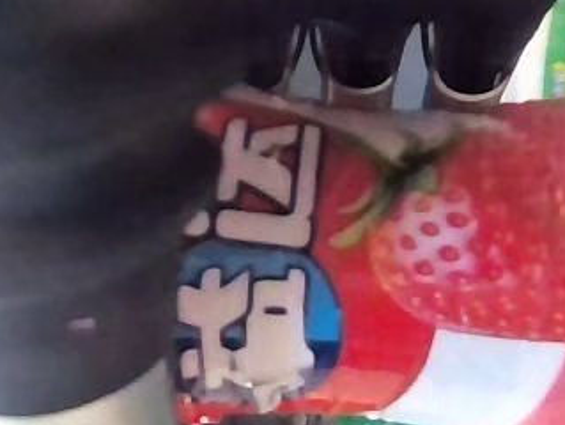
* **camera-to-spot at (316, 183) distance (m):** 0.084
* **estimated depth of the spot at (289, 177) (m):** 0.084
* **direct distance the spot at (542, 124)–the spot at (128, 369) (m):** 0.072
